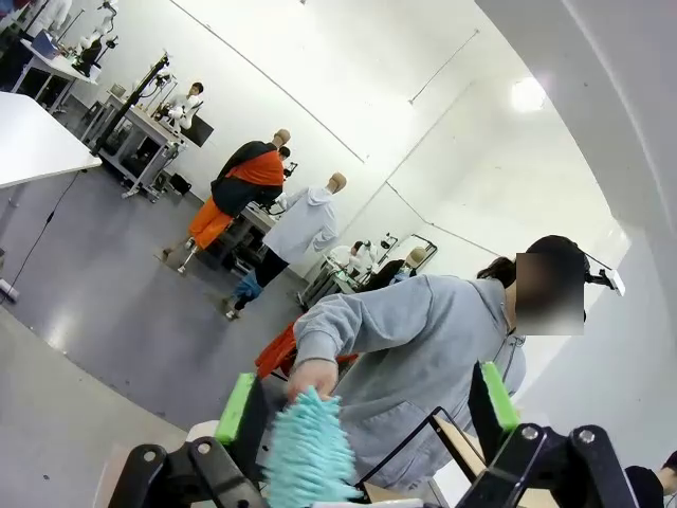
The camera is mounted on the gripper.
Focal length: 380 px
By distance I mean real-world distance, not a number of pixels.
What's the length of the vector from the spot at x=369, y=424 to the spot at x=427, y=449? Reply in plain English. They're about 0.18 m apart.
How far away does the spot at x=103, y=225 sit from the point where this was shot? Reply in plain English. 3.02 m from the camera.
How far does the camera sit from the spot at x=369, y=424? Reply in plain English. Close to 0.85 m.
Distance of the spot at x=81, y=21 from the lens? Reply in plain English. I'd estimate 4.36 m.
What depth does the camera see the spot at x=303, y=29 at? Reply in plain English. About 5.40 m.
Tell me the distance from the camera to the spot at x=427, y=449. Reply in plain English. The spot at x=427, y=449 sits about 0.88 m away.
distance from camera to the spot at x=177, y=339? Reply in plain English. 2.56 m, roughly.
